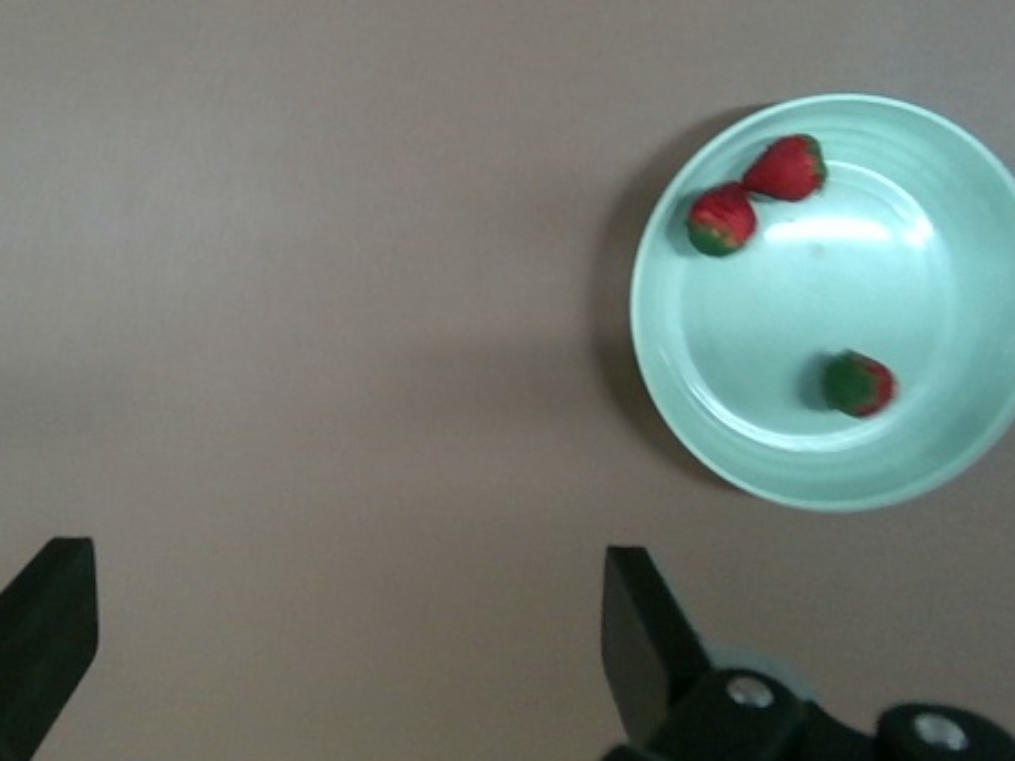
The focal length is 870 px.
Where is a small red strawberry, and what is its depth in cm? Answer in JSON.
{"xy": [791, 170], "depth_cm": 40.1}
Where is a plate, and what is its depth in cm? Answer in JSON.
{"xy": [915, 263], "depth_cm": 42.7}
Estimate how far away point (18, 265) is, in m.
0.434
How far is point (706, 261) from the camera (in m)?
0.427
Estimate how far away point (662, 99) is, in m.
0.428
